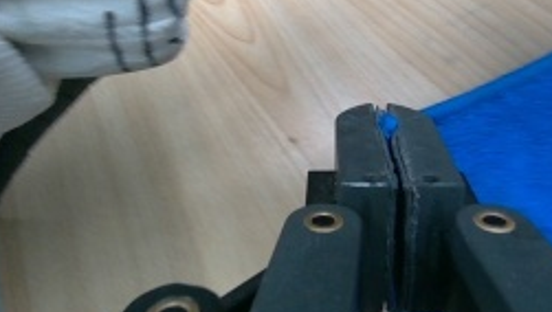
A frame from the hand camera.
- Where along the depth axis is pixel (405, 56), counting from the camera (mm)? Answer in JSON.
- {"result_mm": 214}
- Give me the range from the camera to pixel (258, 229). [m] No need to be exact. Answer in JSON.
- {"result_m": 0.18}
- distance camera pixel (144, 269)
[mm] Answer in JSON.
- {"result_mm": 178}
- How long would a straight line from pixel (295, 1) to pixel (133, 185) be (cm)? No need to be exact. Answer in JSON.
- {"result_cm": 13}
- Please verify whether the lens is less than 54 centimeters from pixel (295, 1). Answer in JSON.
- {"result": true}
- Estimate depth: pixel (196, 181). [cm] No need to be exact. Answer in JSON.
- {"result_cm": 20}
